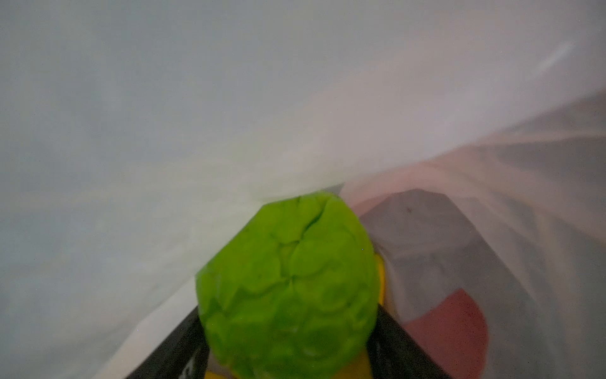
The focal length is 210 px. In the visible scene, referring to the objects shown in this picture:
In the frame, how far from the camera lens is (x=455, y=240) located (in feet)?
0.35

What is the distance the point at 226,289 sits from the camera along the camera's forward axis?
71mm

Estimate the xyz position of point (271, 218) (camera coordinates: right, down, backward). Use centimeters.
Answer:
(-0.7, 1.0, -7.6)

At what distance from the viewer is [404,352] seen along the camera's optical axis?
6.4 centimetres

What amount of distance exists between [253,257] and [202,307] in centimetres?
2.5

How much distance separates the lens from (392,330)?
0.238 ft

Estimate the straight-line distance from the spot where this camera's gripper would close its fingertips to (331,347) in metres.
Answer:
0.03

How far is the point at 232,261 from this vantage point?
0.239ft

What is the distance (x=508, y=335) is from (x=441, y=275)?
0.102 ft

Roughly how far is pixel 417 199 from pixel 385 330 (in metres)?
0.07

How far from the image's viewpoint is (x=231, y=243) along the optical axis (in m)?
0.08

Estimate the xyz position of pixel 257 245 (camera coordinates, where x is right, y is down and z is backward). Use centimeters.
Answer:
(-1.1, 1.8, -7.3)

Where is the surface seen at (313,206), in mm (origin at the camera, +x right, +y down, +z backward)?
(8, 6, -77)

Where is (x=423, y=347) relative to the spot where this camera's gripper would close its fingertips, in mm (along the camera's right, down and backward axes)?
(63, 19, -5)

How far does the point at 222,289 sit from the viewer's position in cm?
7.1

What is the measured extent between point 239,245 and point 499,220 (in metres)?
0.12

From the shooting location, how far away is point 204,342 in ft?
0.27

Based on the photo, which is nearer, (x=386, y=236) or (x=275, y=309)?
(x=275, y=309)

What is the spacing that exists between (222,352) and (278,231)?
0.131ft

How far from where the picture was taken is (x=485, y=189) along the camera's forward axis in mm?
107

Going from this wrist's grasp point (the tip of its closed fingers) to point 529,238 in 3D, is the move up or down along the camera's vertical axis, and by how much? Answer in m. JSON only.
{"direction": "up", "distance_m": 0.029}

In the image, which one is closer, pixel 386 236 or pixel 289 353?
pixel 289 353

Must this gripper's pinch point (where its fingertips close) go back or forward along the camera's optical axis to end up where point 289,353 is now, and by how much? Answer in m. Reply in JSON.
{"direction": "back", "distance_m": 0.028}

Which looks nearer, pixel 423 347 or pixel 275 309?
pixel 275 309

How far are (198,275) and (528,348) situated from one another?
0.14 meters
